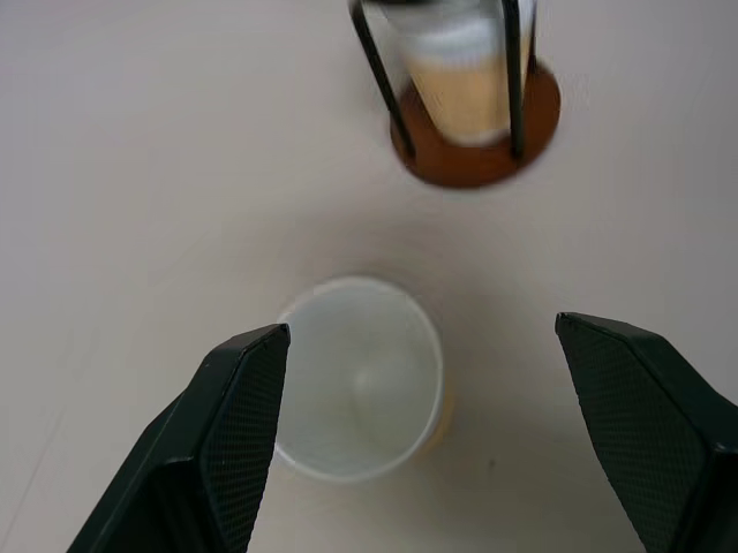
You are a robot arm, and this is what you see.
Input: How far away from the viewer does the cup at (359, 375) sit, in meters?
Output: The camera is 0.22 meters from the cup at (359, 375).
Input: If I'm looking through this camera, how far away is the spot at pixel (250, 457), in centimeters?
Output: 8 centimeters, roughly.
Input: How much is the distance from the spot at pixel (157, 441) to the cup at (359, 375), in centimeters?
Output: About 16 centimeters apart.
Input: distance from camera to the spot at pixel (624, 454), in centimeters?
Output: Close to 8 centimeters.
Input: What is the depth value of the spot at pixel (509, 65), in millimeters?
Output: Depth: 208 millimeters.
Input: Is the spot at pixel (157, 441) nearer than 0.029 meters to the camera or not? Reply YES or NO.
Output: NO.
